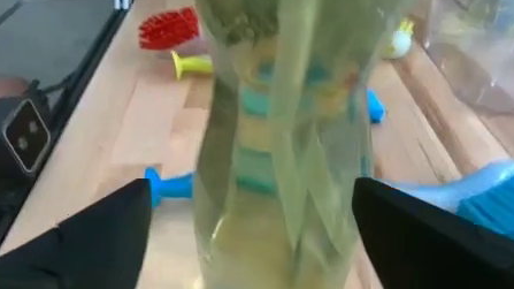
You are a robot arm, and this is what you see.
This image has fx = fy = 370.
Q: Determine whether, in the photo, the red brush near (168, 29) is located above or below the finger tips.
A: above
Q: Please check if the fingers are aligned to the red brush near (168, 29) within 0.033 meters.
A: no
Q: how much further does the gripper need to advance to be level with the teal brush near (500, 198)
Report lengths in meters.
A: approximately 0.091 meters
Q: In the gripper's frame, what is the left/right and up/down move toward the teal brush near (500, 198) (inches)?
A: 5.9 inches right, 2.3 inches down
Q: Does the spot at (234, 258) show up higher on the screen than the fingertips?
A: no
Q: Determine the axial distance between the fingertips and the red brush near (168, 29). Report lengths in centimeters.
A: approximately 29.6 centimeters
